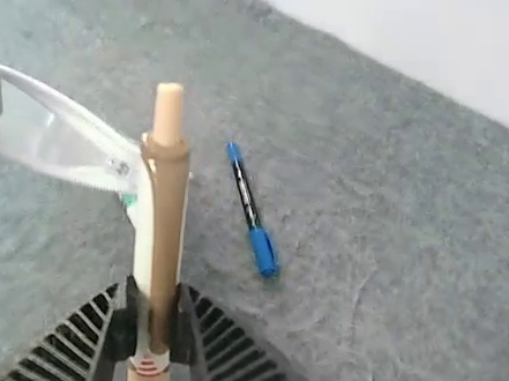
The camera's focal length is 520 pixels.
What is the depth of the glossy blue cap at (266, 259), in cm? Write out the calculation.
True span ≈ 4.7 cm
Edges: (257, 228), (271, 276)
Span in the image = √((271 - 257)² + (276 - 228)²) = 50 px
Distance from the camera = focal length · true span / span in the image = 520 · 4.7 / 50 = 48.9 cm
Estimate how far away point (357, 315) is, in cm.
42.7
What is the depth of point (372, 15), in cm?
56.9
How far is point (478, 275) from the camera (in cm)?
44.1
